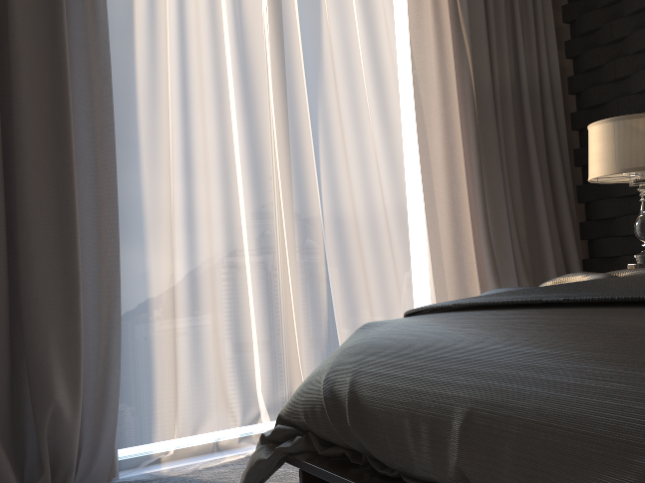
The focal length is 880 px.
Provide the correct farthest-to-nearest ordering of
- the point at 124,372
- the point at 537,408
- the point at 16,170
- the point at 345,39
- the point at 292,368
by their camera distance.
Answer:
the point at 345,39
the point at 292,368
the point at 124,372
the point at 16,170
the point at 537,408

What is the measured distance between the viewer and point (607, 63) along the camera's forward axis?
14.1ft

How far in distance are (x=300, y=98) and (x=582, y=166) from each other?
166 cm

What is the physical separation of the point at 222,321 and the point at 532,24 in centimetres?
234

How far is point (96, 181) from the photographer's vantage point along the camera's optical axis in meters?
3.37

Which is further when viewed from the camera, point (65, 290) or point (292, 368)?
point (292, 368)

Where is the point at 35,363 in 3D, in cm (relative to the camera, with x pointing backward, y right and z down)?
(-311, -92, 40)

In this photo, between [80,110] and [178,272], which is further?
[178,272]

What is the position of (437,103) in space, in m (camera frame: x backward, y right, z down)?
(-4.30, 0.56, -0.69)

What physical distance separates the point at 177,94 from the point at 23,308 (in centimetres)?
106

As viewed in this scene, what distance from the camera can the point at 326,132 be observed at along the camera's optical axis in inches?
157

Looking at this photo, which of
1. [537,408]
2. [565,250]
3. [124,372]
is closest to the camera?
[537,408]

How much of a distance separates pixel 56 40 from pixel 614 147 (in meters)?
2.09

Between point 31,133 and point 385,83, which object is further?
point 385,83

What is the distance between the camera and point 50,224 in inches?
127

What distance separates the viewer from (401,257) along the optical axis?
13.7 ft

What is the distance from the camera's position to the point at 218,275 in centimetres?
370

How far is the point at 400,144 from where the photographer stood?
4174mm

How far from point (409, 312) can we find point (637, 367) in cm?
117

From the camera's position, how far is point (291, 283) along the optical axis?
12.8ft

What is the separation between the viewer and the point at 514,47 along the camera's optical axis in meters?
4.61

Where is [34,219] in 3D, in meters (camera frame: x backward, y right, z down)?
(-3.19, -0.96, -0.08)

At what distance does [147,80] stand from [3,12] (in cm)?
54
